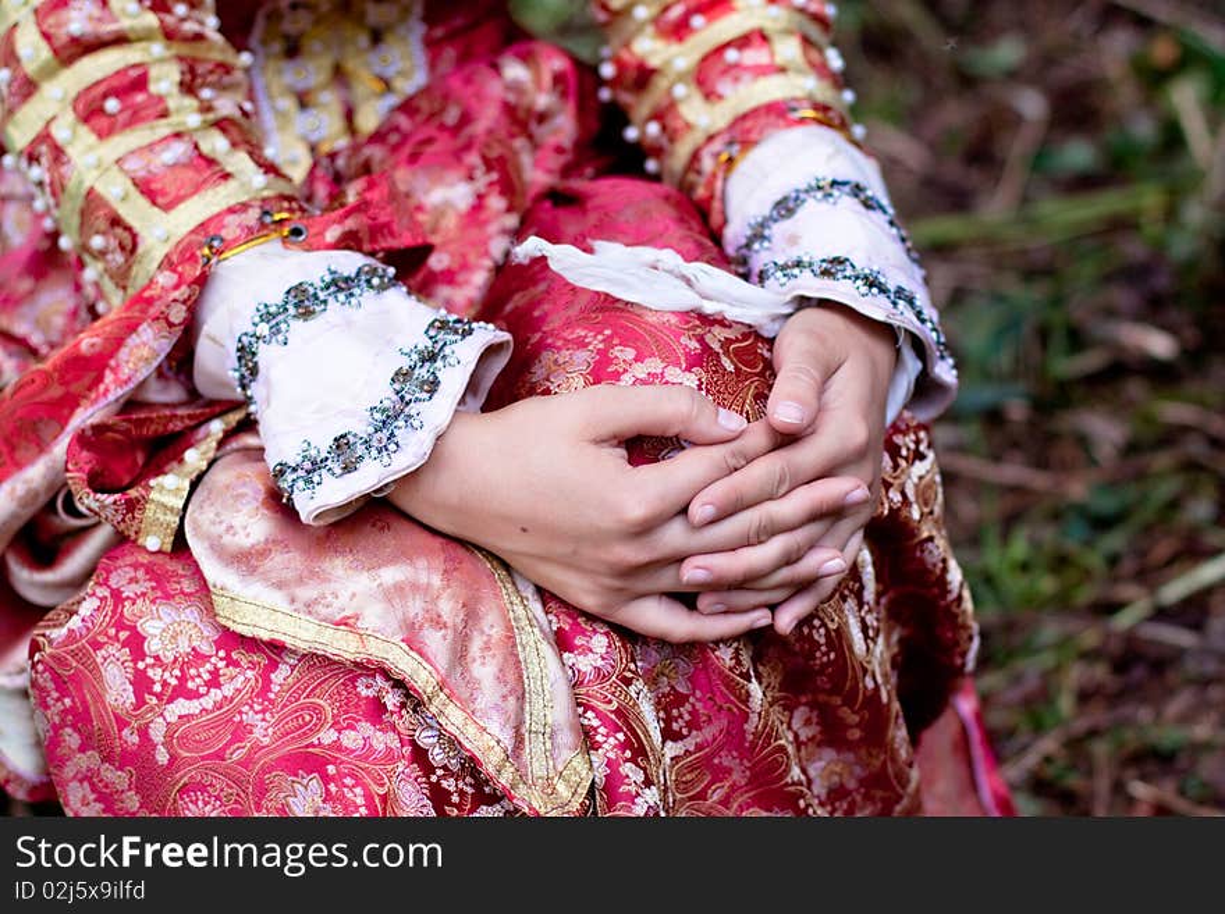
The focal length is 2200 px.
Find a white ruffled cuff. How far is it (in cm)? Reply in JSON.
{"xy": [337, 370], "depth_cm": 99.6}
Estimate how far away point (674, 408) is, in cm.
97.8
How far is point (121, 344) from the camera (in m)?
1.040
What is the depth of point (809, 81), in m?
1.158
